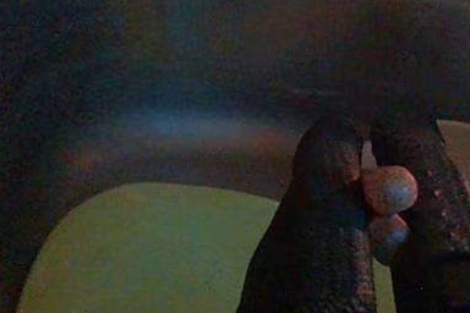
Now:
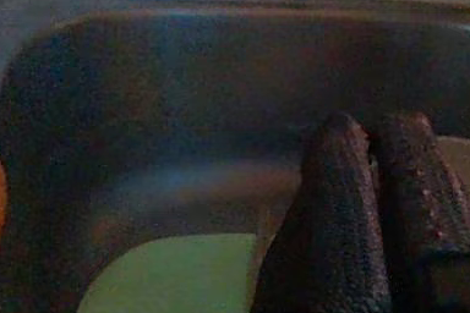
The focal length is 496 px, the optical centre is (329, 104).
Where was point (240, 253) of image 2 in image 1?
[224, 212]
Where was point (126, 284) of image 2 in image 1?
[99, 224]
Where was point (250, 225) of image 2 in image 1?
[238, 185]
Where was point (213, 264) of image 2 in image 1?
[194, 218]
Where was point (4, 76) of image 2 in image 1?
out of view
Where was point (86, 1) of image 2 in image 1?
out of view
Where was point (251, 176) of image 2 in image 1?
[246, 135]
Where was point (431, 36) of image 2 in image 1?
[455, 16]
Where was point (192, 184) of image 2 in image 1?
[184, 133]
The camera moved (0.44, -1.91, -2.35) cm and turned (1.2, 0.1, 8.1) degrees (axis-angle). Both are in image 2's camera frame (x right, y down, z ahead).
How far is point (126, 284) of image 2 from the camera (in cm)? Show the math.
Match in image 1: (99, 224)
Lens distortion: small
Without the rotation = (99, 224) rotated by (-1.2, -0.1, -8.1) degrees = (117, 267)
Shift in y = 267 - 284 = -17 px
Pixels from centre = 267 - 104 = 163 px
Depth = (focal length * move down - pixels from centre * move ahead) / shift = (496 * (-1.91) - 163 * (-2.35)) / (-17) = (-947.36 - (-383.05)) / (-17) = -564.31 / (-17) = 33.2 cm
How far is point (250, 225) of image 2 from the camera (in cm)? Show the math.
Match in image 1: (238, 185)
Lens distortion: small
Without the rotation = (238, 185) rotated by (-1.2, -0.1, -8.1) degrees = (250, 208)
Shift in y = 208 - 225 = -17 px
Pixels from centre = 208 - 104 = 104 px
Depth = (focal length * move down - pixels from centre * move ahead) / shift = (496 * (-1.91) - 104 * (-2.35)) / (-17) = (-947.36 - (-244.4)) / (-17) = -702.96 / (-17) = 41.4 cm
